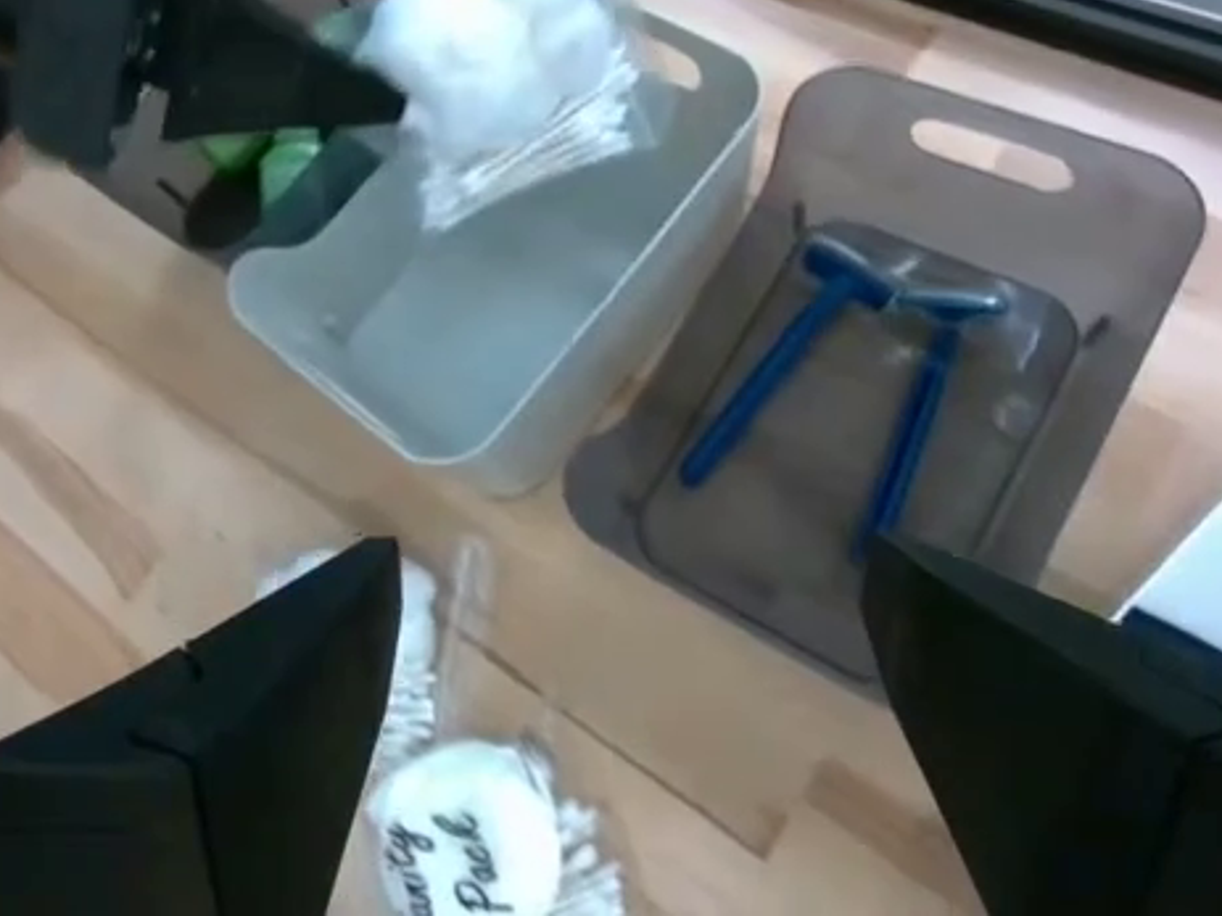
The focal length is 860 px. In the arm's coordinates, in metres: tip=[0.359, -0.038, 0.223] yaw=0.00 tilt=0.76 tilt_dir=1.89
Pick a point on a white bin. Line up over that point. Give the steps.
White bin: pixel (476, 331)
Where the gripper would land: (773, 698)
Offset right in the picture ~ -0.122 m
Offset up in the picture ~ 0.163 m
Picture right, in the arm's axes = (cos(yaw), sin(yaw)) = (cos(0.00), sin(0.00)) = (1.000, 0.000)
Picture up, in the arm's axes = (-sin(yaw), cos(yaw)) = (0.000, 1.000)
Move = offset right * picture right + offset up * picture up = -0.122 * (1.000, 0.000) + 0.163 * (0.000, 1.000) = (-0.122, 0.163) m
Goal = tip + move = (0.359, -0.038) + (-0.122, 0.163) = (0.237, 0.125) m
Length of the move = sqrt((-0.122)**2 + 0.163**2) = 0.204 m
Already lined up (within 0.02 m)? 0.204 >= 0.02, so no
